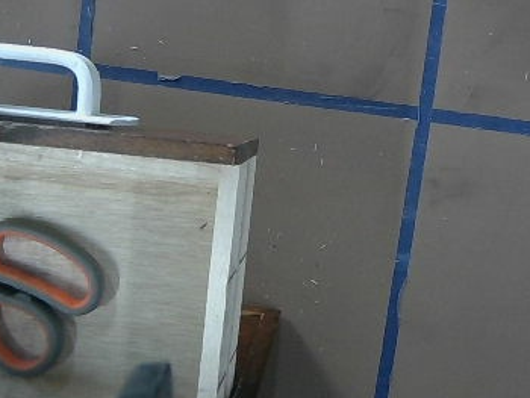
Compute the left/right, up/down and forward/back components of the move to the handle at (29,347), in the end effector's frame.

left: 154 mm, down: 65 mm, forward: 161 mm

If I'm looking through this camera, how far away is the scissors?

320 mm

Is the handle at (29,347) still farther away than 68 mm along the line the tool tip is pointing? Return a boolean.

true

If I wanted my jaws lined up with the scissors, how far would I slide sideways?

left: 155 mm

